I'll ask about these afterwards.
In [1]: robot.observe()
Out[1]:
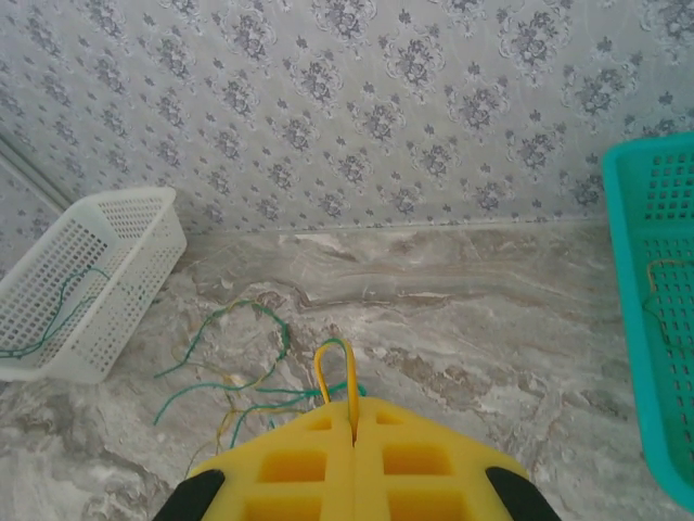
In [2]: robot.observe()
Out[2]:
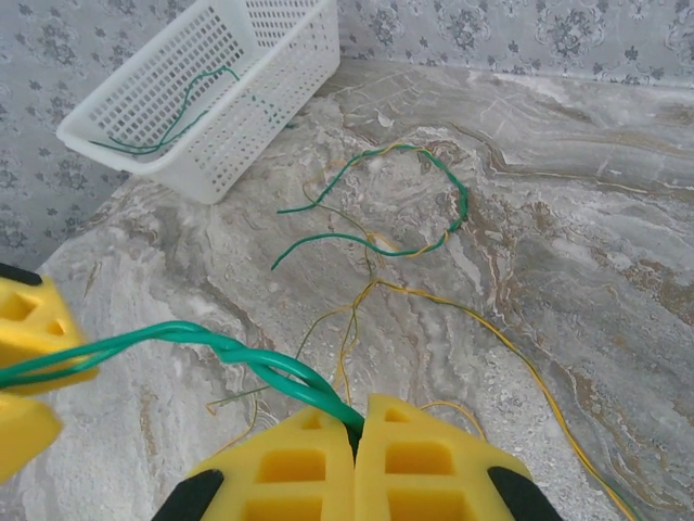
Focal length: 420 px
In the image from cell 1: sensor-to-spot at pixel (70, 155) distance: 28 inches
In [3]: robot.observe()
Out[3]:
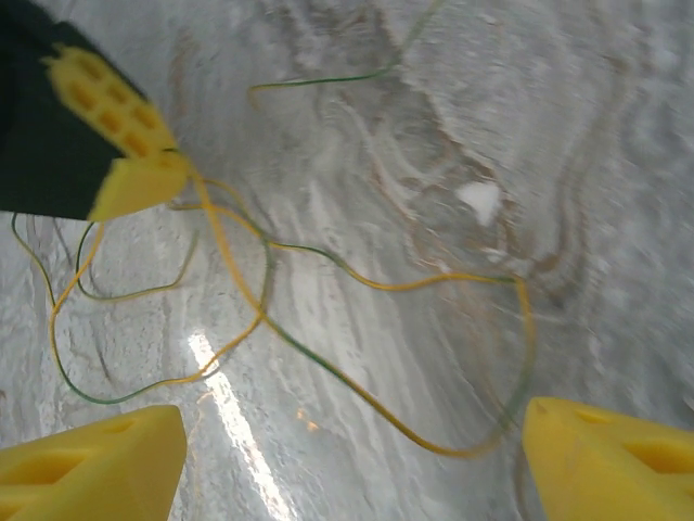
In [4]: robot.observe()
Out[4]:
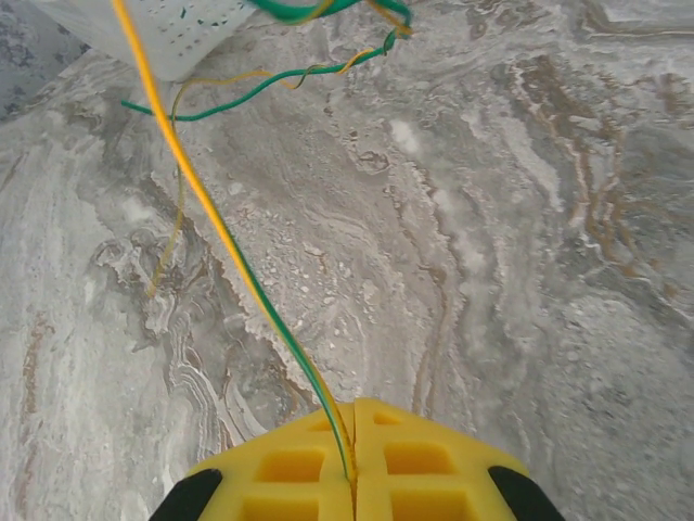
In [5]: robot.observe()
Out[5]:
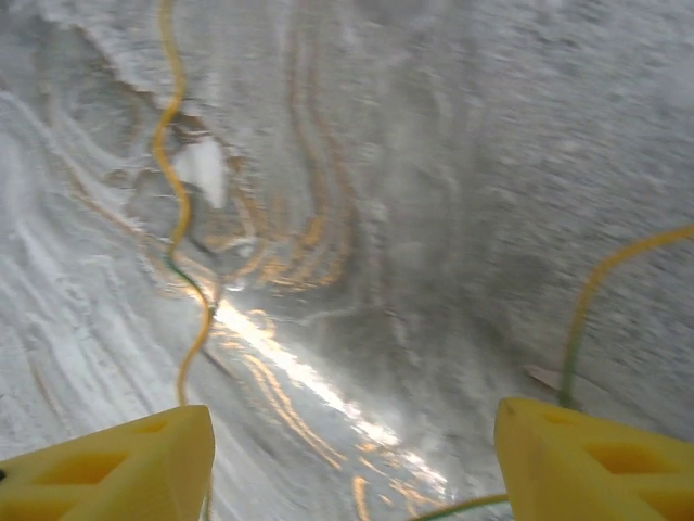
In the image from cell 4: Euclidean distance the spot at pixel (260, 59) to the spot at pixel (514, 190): 10 inches
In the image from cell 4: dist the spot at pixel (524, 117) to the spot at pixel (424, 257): 4 inches
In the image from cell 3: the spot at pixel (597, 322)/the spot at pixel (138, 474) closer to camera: The spot at pixel (138, 474)
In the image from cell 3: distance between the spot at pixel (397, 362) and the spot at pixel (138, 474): 5 inches
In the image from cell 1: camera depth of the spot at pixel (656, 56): 15 inches
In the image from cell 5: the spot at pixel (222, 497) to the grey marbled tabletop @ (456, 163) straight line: 5 inches
